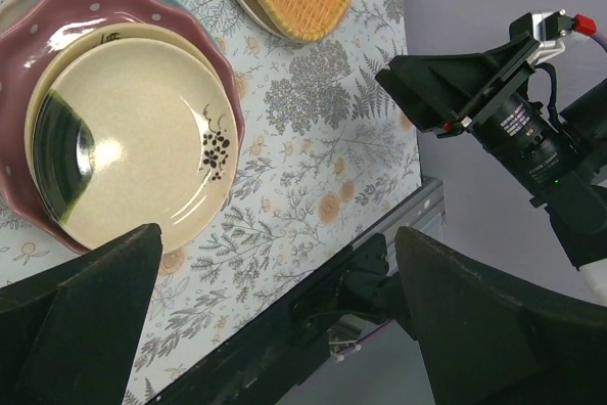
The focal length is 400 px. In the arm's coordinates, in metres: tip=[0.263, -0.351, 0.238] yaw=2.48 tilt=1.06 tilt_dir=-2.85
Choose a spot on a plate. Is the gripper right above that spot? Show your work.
Plate: pixel (136, 139)
Where the gripper would land: (100, 197)
Gap right in the picture ≈ 0.026 m
Gap up in the picture ≈ 0.039 m
Picture right, in the arm's axes = (cos(yaw), sin(yaw)) = (cos(2.48), sin(2.48)) = (-0.789, 0.614)
Picture up, in the arm's axes = (-sin(yaw), cos(yaw)) = (-0.614, -0.789)
Move = gap right * picture right + gap up * picture up = 0.026 * (-0.789, 0.614) + 0.039 * (-0.614, -0.789) = (-0.044, -0.015) m
Target = tip + move = (0.263, -0.351) + (-0.044, -0.015) = (0.219, -0.366) m
Length of the move = sqrt((-0.044)^2 + (-0.015)^2) = 0.046 m
Lined up (within 0.02 m)? 0.046 >= 0.02, so no
